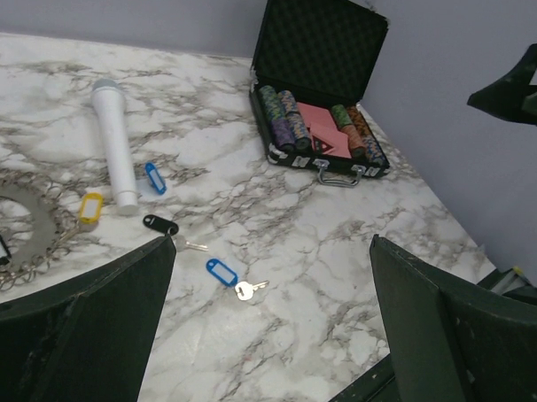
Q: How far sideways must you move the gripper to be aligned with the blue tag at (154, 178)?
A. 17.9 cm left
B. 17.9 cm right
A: A. 17.9 cm left
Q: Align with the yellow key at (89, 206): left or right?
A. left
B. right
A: A. left
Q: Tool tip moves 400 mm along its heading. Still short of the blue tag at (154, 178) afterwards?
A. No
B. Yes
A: A. No
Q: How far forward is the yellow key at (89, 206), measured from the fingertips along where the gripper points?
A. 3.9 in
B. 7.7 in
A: B. 7.7 in
